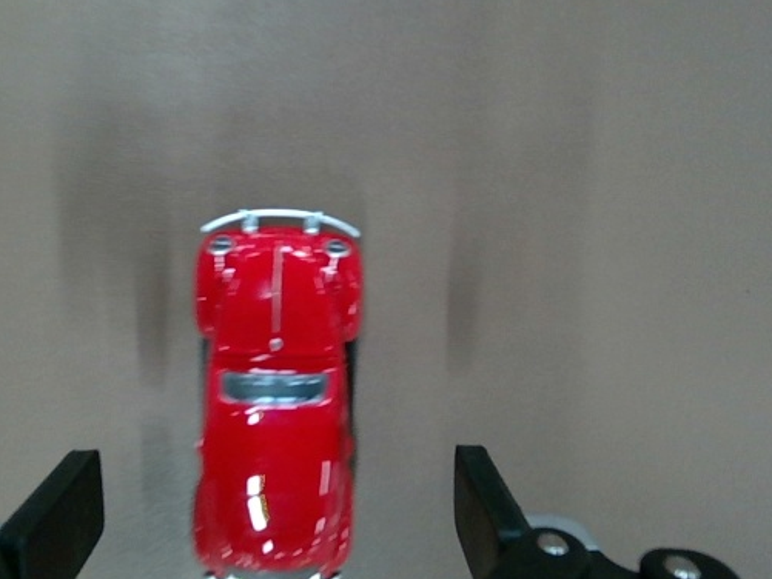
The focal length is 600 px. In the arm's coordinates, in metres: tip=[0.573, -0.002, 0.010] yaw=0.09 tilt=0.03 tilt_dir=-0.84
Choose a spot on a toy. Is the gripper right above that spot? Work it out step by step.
Toy: at (276, 398)
Where the gripper would land: (281, 460)
Offset right in the picture ≈ 0.000 m
Offset up in the picture ≈ 0.022 m
Picture right, in the arm's axes = (cos(yaw), sin(yaw)) = (cos(0.09), sin(0.09)) = (0.996, 0.090)
Picture up, in the arm's axes = (-sin(yaw), cos(yaw)) = (-0.090, 0.996)
Move = offset right × picture right + offset up × picture up = 0.000 × (0.996, 0.090) + 0.022 × (-0.090, 0.996) = (-0.002, 0.022) m
New position = tip + move = (0.573, -0.002) + (-0.002, 0.022) = (0.571, 0.020) m
Length of the move = √((-0.002)² + 0.022²) = 0.022 m
Lined up (within 0.02 m)? 0.022 ≥ 0.02, so no
